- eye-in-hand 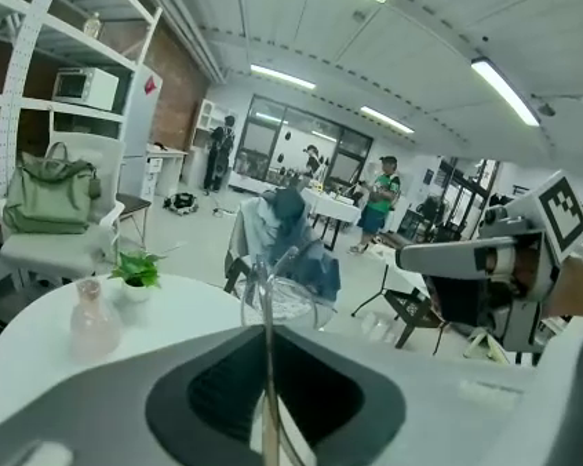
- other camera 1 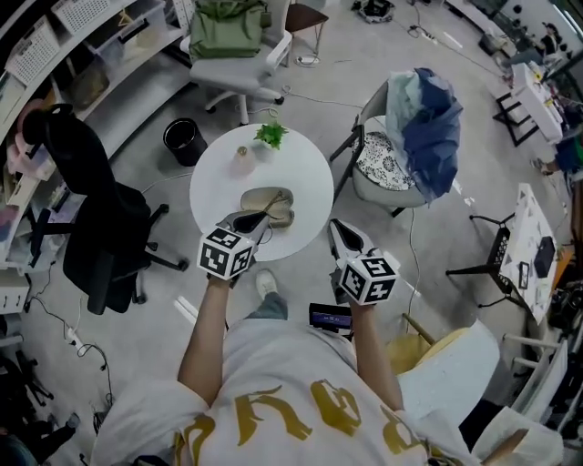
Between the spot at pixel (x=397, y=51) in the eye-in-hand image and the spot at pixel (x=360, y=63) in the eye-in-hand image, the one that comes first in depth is the spot at pixel (x=397, y=51) in the eye-in-hand image.
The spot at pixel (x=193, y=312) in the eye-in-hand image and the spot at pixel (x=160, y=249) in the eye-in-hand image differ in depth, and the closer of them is the spot at pixel (x=193, y=312) in the eye-in-hand image.
